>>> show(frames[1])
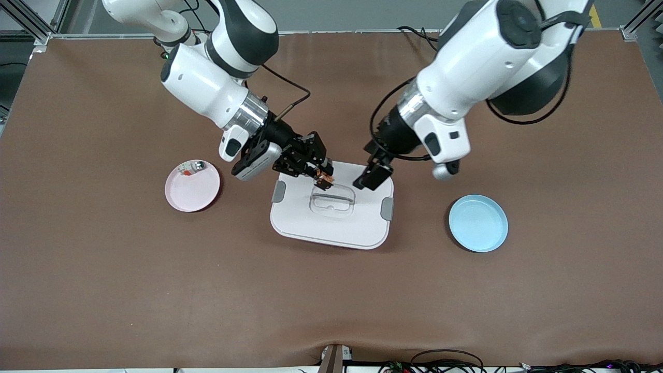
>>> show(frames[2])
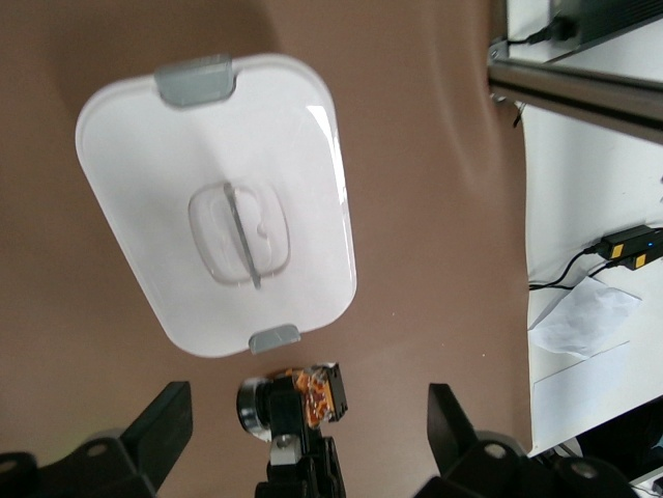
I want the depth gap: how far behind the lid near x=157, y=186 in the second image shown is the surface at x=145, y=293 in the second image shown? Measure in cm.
Approximately 6.1 centimeters
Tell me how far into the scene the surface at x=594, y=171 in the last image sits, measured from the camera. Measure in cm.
Approximately 72.4 centimeters
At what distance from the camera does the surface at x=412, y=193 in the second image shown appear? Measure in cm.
Approximately 63.7 centimeters
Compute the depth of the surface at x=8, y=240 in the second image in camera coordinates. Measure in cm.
Approximately 51.1 centimeters
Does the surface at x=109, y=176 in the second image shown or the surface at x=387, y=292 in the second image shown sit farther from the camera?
The surface at x=387, y=292 in the second image shown
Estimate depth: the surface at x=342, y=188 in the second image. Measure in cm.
Approximately 43.8 centimeters
